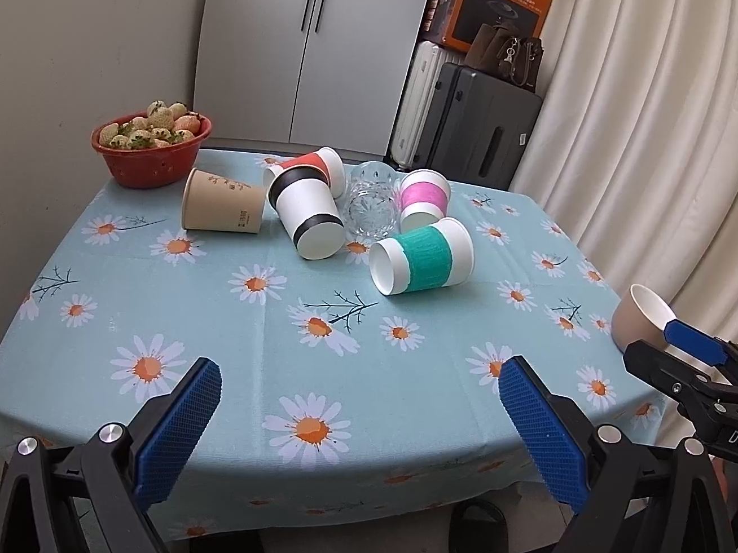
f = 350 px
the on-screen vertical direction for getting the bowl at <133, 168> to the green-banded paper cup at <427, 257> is down
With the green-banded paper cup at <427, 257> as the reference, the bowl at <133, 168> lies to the left in the picture.
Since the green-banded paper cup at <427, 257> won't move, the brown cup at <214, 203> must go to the right in the image to meet it.
